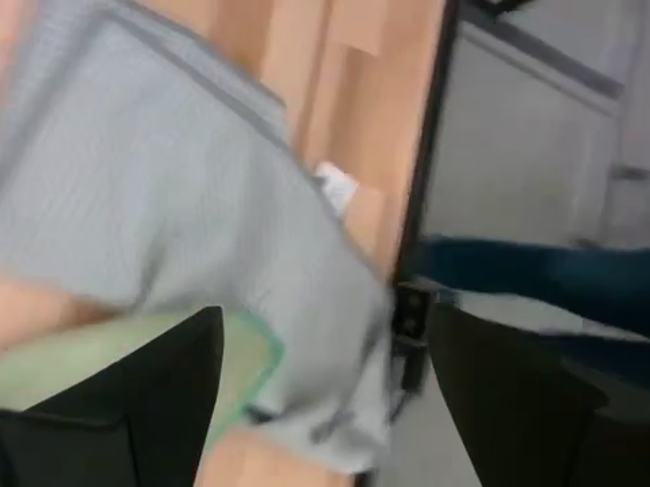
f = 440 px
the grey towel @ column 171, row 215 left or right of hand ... Left
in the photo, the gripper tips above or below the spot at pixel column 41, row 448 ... Above
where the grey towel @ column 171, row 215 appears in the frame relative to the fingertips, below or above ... Above
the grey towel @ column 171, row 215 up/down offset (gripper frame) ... Down by 1 in
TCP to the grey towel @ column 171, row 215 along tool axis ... 7 in
